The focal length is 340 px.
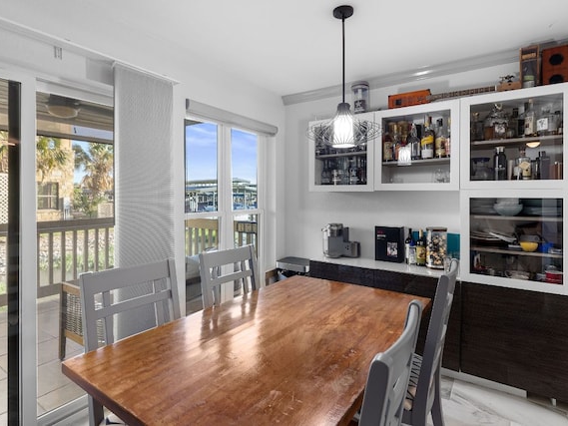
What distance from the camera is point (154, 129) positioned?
2262 millimetres

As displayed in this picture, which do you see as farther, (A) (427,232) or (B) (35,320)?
(A) (427,232)

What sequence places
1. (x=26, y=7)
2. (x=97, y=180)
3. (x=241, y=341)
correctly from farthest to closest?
(x=97, y=180) > (x=26, y=7) > (x=241, y=341)

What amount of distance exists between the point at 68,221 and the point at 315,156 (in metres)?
2.19

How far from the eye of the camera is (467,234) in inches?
101

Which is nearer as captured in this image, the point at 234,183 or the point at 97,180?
the point at 97,180

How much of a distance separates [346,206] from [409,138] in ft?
2.89

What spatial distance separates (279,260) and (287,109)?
168 centimetres

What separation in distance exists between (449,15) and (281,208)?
7.51ft

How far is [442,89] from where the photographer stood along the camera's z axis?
2.92 meters

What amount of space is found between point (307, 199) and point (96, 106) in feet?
7.19

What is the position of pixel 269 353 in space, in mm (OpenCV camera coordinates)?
(-57, 527, 1271)

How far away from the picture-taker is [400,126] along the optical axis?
9.65ft

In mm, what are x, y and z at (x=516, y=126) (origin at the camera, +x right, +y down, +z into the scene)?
(1658, -621, 2479)

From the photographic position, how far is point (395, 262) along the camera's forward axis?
2995 millimetres

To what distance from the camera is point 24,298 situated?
5.77 ft

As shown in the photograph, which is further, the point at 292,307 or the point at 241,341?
the point at 292,307

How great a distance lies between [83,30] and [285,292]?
1.94 meters

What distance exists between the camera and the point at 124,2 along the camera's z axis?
1.92 metres

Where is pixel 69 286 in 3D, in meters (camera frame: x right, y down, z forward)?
(-1.36, 0.47, 2.11)

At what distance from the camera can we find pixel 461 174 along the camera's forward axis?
8.47ft

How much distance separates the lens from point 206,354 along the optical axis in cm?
125

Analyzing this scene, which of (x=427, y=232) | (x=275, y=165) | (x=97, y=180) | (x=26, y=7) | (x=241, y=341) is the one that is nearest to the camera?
(x=241, y=341)
